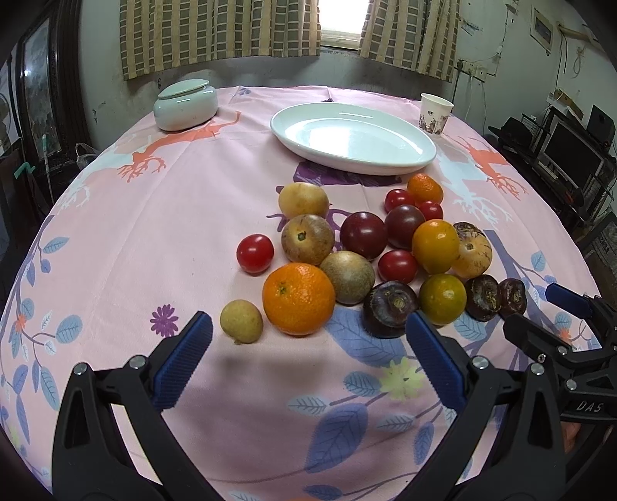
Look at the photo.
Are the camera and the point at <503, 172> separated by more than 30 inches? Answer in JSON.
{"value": false}
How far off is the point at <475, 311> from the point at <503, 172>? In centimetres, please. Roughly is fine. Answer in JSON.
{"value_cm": 36}
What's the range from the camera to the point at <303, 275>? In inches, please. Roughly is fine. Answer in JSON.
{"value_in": 5}
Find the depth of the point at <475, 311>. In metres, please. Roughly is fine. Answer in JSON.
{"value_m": 0.15}
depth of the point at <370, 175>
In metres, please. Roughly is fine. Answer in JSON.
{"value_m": 0.28}
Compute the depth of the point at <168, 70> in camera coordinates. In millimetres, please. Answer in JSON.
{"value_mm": 739}
